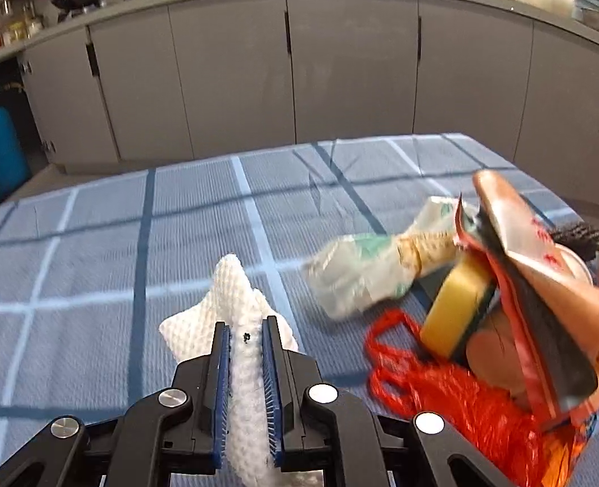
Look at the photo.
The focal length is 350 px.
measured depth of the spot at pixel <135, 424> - 2.3 inches
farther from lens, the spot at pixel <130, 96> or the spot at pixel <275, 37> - the spot at pixel <130, 96>
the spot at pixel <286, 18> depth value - 38.3 inches
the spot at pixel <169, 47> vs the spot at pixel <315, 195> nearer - the spot at pixel <315, 195>
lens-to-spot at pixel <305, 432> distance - 2.6 inches
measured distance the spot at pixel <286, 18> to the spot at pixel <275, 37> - 3.0 inches
